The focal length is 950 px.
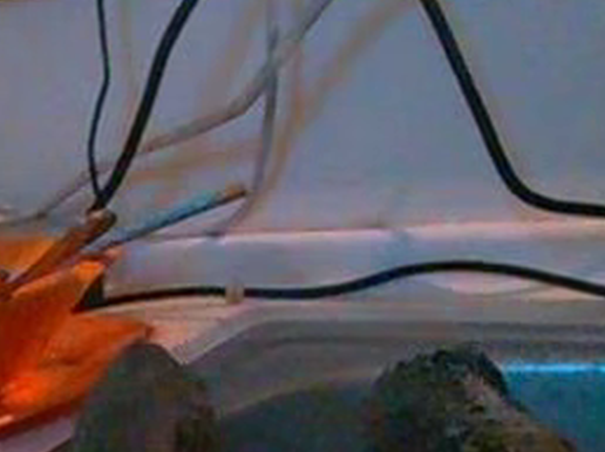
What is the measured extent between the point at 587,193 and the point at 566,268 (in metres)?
0.038

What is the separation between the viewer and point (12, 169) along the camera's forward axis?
2.024 feet

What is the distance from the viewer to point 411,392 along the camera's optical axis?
0.091 metres

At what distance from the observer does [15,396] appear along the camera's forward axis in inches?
16.34

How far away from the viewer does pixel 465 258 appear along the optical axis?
20.10 inches

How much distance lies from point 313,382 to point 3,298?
5.69 inches

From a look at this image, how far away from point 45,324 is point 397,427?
0.348 metres

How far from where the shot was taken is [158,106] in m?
0.565

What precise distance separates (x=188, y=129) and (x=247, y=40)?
0.214ft

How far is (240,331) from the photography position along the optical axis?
50.7 centimetres

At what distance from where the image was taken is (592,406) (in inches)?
16.00

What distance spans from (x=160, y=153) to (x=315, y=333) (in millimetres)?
166

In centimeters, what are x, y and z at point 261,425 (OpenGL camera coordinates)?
(-1.8, -8.9, -41.2)

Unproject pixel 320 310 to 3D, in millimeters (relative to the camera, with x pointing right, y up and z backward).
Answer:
(9, -48, -521)

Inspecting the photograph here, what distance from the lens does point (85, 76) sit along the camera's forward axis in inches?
22.90

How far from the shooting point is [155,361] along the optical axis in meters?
0.097

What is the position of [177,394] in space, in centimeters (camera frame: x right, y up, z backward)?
(-1.2, -1.7, -9.0)
